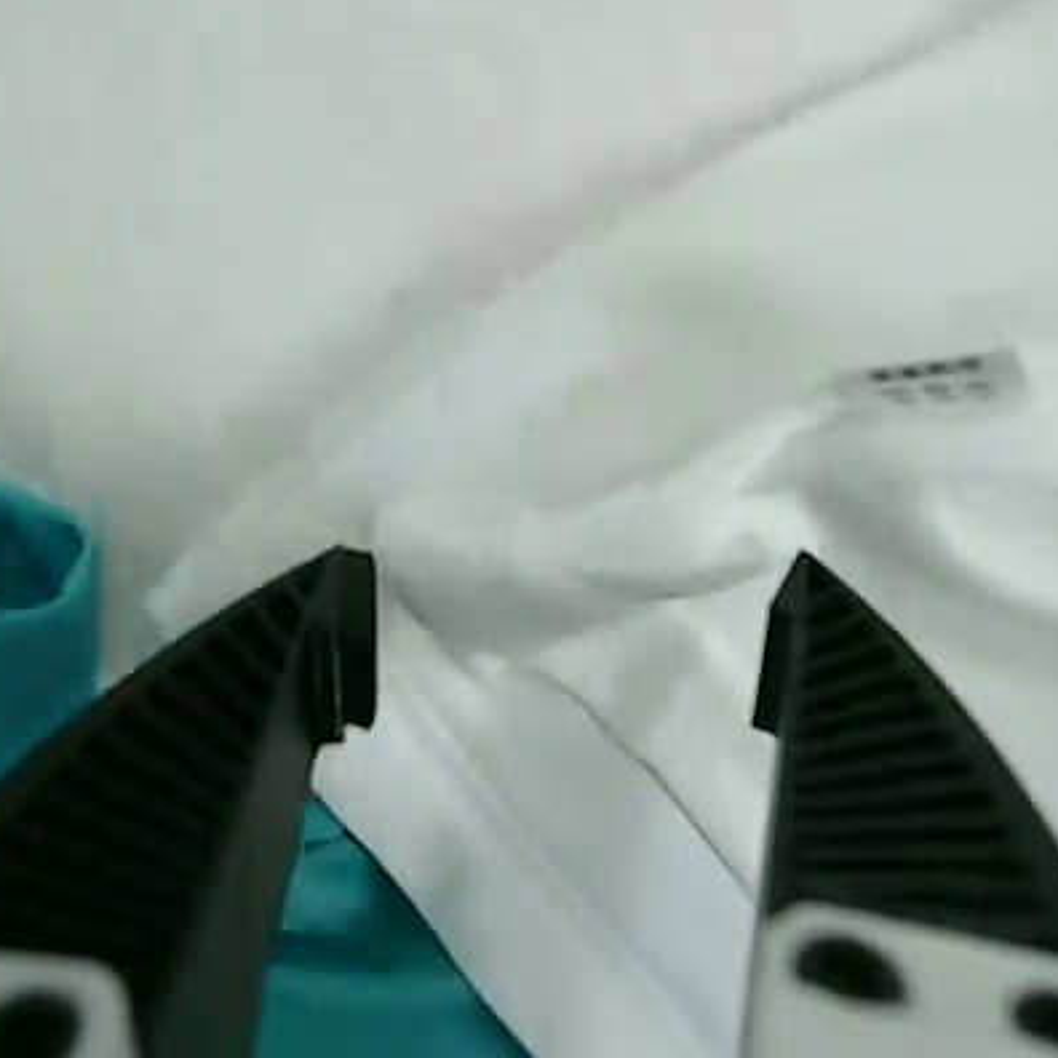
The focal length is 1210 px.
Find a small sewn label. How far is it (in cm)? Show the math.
Location: (923, 388)
Opposite edges: (849, 397), (1024, 374)
Size in pixels = sqrt((1024 - 849)^2 + (397 - 374)^2) = 177 px
Real size: about 2.0 cm
Depth = focal length * real size / size in pixels = 1210 * 2.0 / 177 = 13.7 cm
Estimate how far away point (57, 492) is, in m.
0.141
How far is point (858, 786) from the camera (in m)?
0.092
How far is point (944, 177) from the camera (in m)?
0.130
